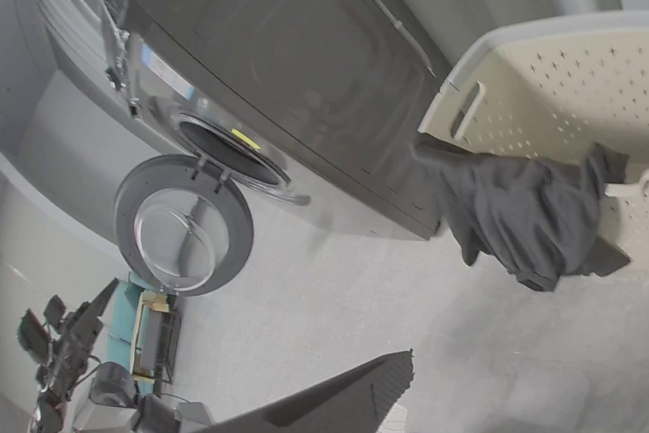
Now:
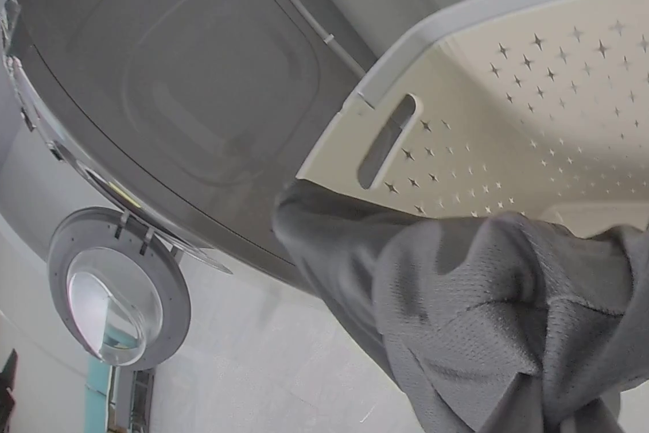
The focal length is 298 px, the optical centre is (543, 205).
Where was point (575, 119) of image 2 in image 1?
[584, 102]
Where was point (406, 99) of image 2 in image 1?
[475, 84]
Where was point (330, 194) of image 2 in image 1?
[441, 141]
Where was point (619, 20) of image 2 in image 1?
[612, 47]
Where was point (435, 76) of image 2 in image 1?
[493, 70]
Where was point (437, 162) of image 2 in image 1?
[492, 125]
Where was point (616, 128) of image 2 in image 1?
[610, 110]
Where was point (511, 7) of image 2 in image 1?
[546, 32]
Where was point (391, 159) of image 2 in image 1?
[466, 122]
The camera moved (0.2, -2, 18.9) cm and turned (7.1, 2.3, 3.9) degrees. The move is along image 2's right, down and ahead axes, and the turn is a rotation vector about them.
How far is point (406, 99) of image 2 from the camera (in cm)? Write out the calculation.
In image 1: (475, 84)
Lens distortion: too large to triangulate
Estimated depth ≈ 28.7 cm
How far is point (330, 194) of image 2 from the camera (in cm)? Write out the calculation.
In image 1: (441, 141)
Lens distortion: too large to triangulate
Estimated depth ≈ 18.3 cm
